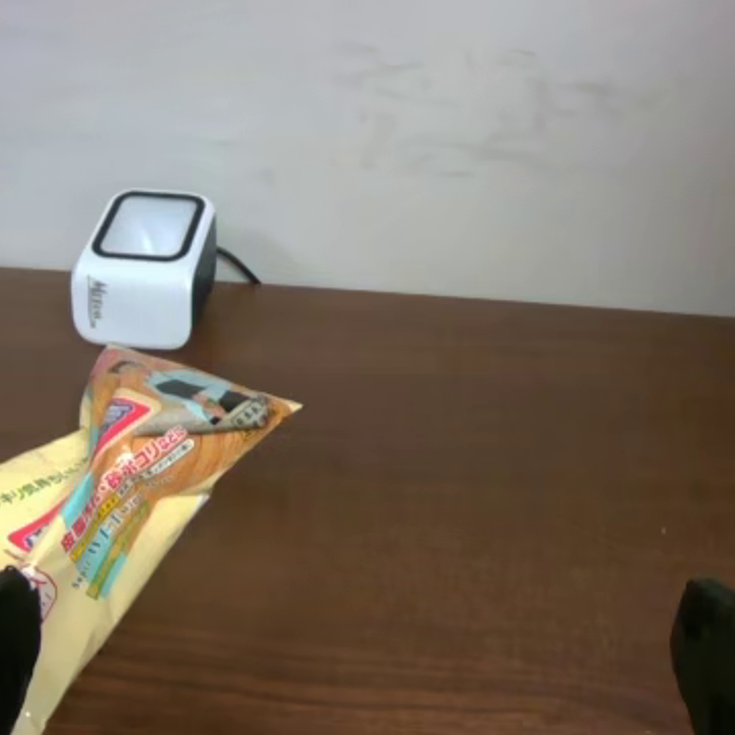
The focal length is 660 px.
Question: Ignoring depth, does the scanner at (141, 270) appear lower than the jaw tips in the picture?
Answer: no

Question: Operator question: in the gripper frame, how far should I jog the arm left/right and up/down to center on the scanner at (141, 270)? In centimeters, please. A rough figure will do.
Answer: 16 left and 7 down

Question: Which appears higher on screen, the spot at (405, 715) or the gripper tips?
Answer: the gripper tips

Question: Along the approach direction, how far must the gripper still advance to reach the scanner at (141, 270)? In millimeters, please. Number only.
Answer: 391

